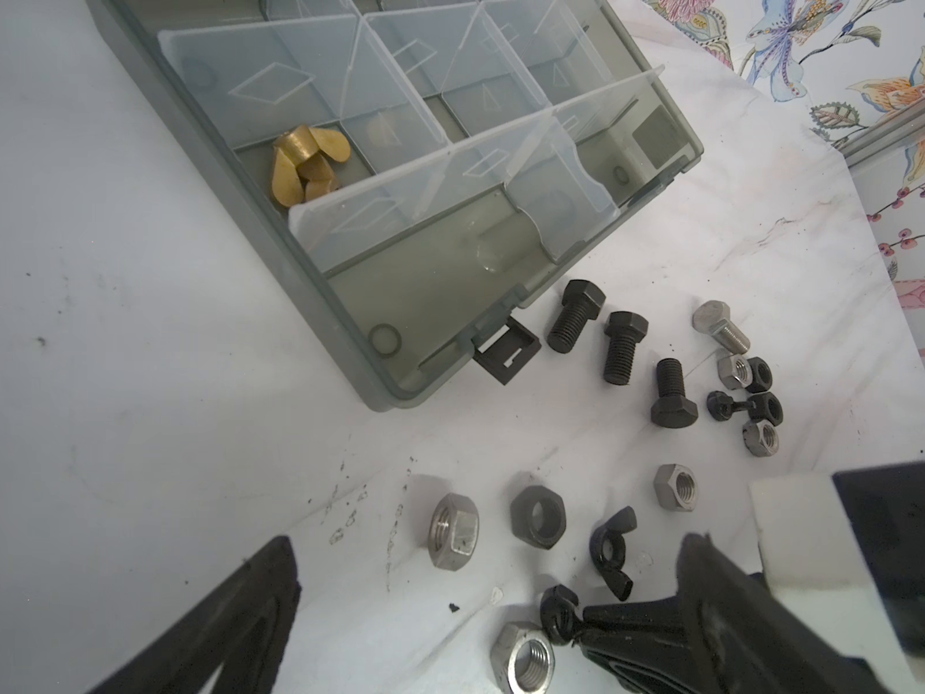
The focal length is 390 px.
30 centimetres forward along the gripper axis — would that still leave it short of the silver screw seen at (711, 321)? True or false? False
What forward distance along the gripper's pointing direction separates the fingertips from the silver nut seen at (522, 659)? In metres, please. It's 0.028 metres.
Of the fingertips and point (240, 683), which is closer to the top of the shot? The fingertips are closer to the top edge than point (240, 683).
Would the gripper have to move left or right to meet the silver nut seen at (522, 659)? From what I can see, right.
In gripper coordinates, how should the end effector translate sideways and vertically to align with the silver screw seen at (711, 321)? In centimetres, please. Go 17.3 centimetres right and 3.6 centimetres down.
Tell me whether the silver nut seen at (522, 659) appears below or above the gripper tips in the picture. The silver nut seen at (522, 659) appears below the gripper tips in the picture.
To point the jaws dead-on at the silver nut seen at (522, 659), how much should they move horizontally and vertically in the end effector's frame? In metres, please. It's 0.016 metres right and 0.100 metres down.
